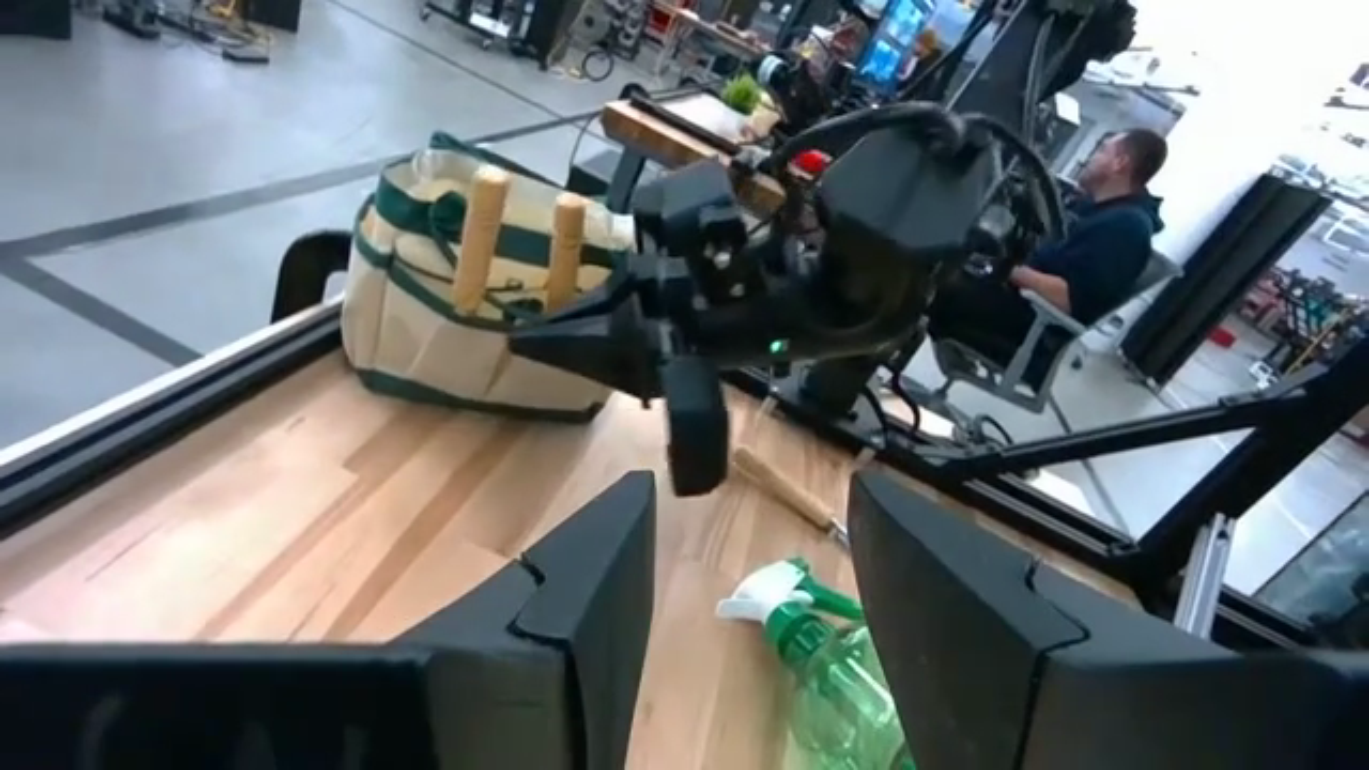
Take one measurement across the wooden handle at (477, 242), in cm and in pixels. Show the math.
True span ~ 8.5 cm
Opposite edges: (465, 310), (492, 167)
Apparent span = sqrt((492 - 465)**2 + (310 - 167)**2) = 146 px
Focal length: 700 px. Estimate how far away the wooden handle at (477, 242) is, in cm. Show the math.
Depth = focal length * true span / apparent span = 700 * 8.5 / 146 = 40.8 cm
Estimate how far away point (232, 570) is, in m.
0.323
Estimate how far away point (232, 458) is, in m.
0.373
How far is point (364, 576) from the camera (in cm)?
35.0
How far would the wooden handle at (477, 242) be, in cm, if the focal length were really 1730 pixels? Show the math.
Depth = focal length * true span / apparent span = 1730 * 8.5 / 146 = 100.7 cm
